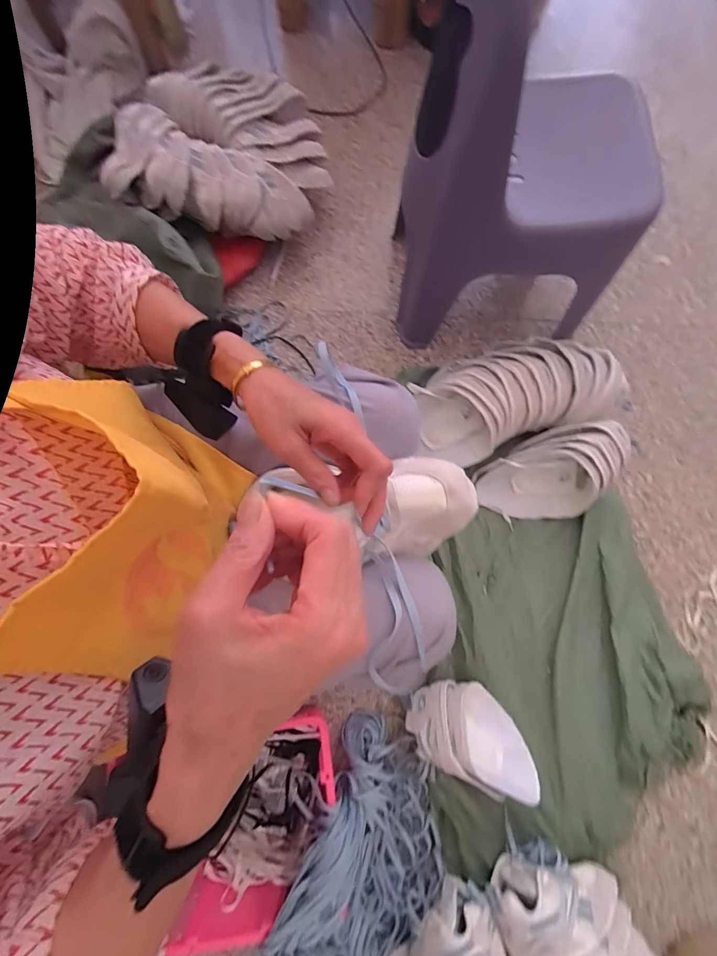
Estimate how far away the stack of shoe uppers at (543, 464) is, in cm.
81.1
